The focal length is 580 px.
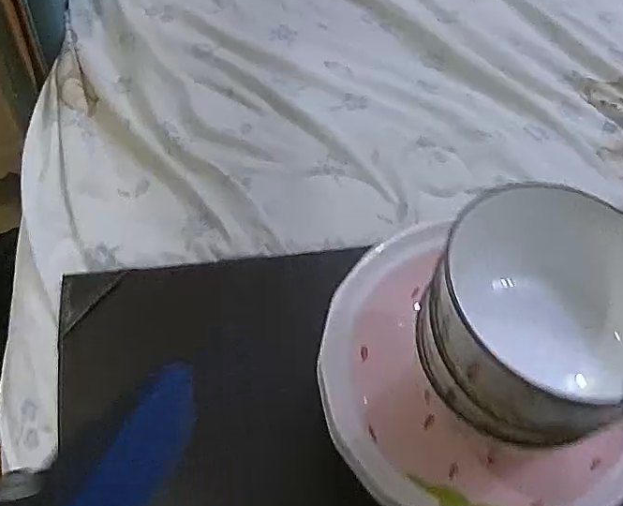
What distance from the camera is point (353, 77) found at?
1.626 ft

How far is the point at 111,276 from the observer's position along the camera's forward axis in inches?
14.62

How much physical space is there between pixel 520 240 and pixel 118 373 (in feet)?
0.796

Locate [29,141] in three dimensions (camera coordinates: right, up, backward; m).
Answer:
(-0.242, 0.087, -0.442)

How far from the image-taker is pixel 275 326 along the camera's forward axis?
0.356 meters

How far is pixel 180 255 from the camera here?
384 mm

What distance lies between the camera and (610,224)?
0.813 feet

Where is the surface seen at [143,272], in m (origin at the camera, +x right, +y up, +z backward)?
(-0.112, -0.014, -0.375)

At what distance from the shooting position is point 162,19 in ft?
1.687

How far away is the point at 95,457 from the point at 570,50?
57.8 centimetres

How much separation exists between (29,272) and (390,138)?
298 mm

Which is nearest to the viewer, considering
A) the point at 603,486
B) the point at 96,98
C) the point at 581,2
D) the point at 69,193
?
the point at 603,486

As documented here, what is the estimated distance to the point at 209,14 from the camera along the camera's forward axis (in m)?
0.527

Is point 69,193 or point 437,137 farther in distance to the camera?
point 437,137

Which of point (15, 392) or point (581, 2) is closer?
point (15, 392)

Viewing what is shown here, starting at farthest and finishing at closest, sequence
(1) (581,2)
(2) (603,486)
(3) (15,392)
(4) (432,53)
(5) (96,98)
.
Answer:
(1) (581,2) > (4) (432,53) > (5) (96,98) > (3) (15,392) > (2) (603,486)

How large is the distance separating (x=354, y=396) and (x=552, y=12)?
0.483 metres

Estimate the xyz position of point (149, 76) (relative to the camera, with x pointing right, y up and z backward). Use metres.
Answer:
(-0.144, 0.148, -0.471)

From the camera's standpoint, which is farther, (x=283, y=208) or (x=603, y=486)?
(x=283, y=208)

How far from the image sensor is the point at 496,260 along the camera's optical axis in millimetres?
235

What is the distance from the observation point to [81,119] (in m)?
0.443

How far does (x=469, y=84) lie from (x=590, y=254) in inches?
11.64

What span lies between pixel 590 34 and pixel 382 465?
49.7 centimetres
